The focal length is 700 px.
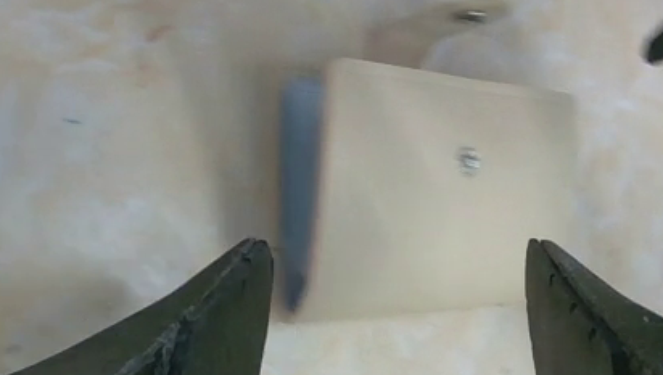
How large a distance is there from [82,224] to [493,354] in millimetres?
149

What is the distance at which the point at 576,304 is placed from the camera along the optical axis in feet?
0.335

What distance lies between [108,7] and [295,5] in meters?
0.060

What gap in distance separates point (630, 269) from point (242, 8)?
0.695ft

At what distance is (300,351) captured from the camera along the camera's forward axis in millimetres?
205

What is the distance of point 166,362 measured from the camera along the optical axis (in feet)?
0.287

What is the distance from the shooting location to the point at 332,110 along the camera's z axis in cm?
18.0

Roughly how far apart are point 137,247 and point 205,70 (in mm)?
54

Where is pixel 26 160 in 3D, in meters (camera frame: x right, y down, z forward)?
(-0.072, -0.007, 0.172)

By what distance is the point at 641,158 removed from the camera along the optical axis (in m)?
0.333

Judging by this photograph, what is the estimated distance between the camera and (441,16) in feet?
0.869

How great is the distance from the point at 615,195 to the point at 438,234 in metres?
0.149

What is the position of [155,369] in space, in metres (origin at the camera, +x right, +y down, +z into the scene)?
(-0.021, 0.021, 0.085)

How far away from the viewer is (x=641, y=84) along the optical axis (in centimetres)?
34.5

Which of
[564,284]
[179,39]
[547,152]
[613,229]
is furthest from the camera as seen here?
[613,229]

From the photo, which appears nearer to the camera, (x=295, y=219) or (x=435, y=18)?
(x=295, y=219)

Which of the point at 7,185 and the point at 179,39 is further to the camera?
the point at 179,39

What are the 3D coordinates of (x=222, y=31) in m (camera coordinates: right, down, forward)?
(-0.032, -0.046, 0.208)

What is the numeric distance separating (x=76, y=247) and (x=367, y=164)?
0.247ft

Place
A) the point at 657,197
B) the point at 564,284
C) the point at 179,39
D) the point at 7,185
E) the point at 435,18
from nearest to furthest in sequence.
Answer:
1. the point at 564,284
2. the point at 7,185
3. the point at 179,39
4. the point at 435,18
5. the point at 657,197

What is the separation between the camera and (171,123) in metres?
0.194

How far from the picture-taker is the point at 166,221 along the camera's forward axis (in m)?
0.189
